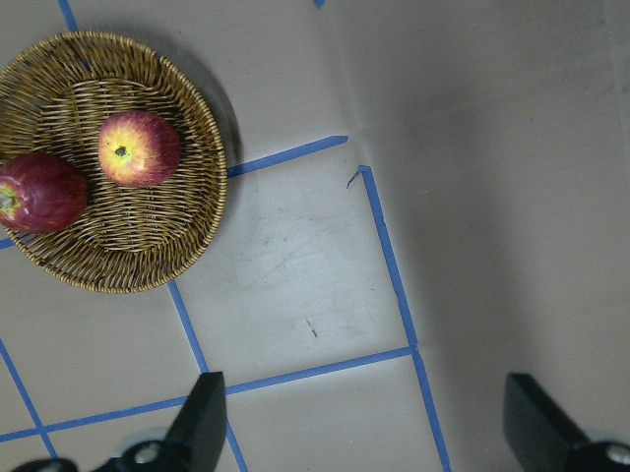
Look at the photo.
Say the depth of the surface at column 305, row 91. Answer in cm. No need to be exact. 44 centimeters
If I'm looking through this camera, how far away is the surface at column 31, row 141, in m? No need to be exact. 0.47 meters
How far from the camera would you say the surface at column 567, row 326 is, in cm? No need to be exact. 47 centimeters
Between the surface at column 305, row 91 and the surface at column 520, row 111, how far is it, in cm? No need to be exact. 20 centimeters
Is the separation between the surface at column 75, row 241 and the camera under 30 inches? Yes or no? Yes
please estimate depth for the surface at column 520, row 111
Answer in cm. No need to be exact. 42 centimeters
